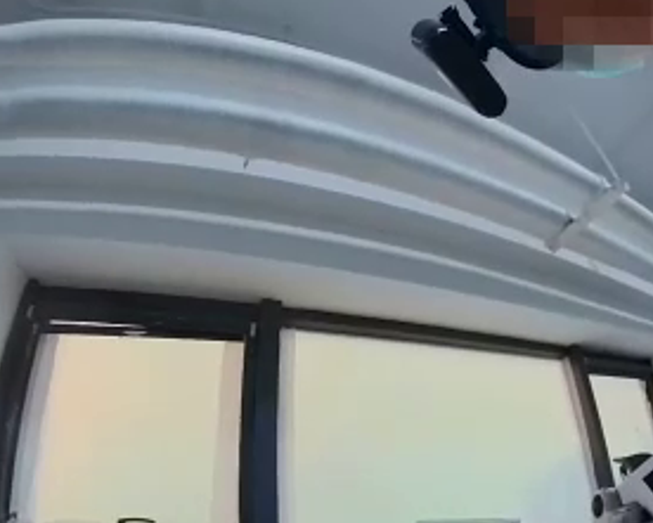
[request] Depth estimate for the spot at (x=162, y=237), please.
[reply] 117 cm.
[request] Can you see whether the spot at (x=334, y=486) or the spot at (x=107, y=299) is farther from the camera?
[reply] The spot at (x=107, y=299).
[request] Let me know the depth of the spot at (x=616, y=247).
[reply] 139 cm.
